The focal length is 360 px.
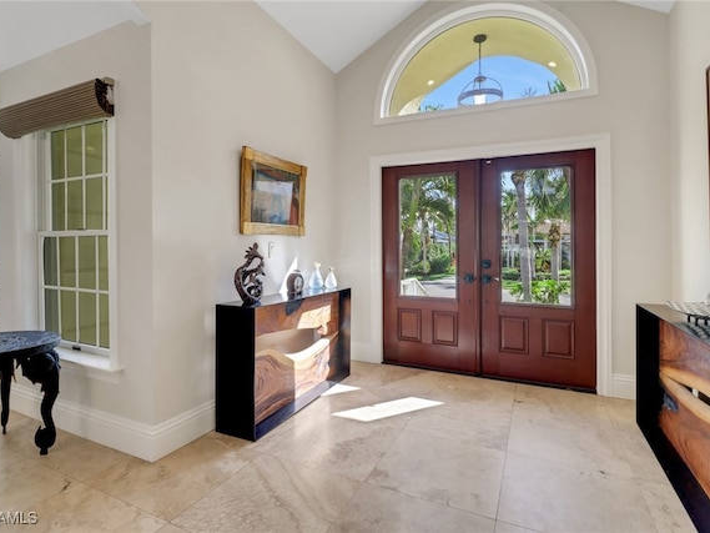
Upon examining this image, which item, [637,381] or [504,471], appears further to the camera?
[637,381]

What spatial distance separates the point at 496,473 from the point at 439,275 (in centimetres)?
213

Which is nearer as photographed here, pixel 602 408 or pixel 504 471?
pixel 504 471

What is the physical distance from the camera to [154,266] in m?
2.24

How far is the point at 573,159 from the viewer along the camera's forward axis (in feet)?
11.1

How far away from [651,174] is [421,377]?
2.73 m

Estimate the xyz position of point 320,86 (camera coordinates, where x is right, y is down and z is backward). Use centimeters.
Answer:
(-39, -201, -407)

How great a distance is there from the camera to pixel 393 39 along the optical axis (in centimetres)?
405

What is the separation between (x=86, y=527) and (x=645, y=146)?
4.56 m

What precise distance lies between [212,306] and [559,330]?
10.1ft

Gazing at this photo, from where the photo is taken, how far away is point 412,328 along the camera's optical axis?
161 inches

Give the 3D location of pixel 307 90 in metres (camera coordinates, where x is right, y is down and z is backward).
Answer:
(-0.50, -1.85, -3.83)

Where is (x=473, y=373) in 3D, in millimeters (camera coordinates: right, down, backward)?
(1223, 1109, -3787)

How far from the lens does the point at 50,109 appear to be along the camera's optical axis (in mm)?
2472

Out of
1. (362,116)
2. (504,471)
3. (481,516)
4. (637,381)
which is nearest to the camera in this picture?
(481,516)

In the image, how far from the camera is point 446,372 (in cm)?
389

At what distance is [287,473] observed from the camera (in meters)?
2.09

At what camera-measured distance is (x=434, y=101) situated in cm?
392

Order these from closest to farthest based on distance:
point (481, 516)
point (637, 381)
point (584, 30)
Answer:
1. point (481, 516)
2. point (637, 381)
3. point (584, 30)

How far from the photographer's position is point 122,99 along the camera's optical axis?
231cm

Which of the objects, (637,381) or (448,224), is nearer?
(637,381)

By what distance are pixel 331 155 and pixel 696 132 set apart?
3174 millimetres

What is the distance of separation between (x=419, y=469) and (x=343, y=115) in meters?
3.74
